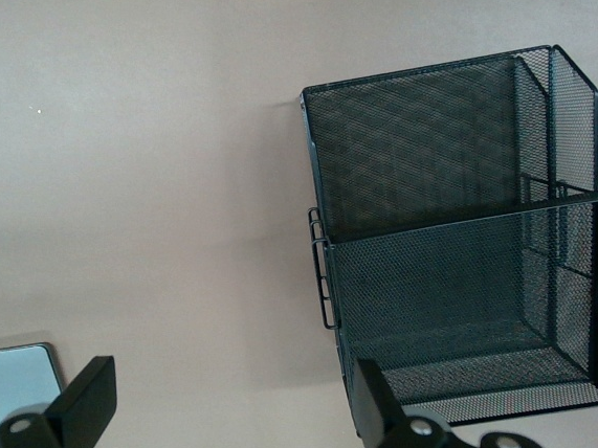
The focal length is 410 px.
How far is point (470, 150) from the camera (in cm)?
47.1
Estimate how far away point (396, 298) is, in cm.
51.0
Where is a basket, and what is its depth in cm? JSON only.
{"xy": [442, 250], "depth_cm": 49.6}
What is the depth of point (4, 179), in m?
0.493
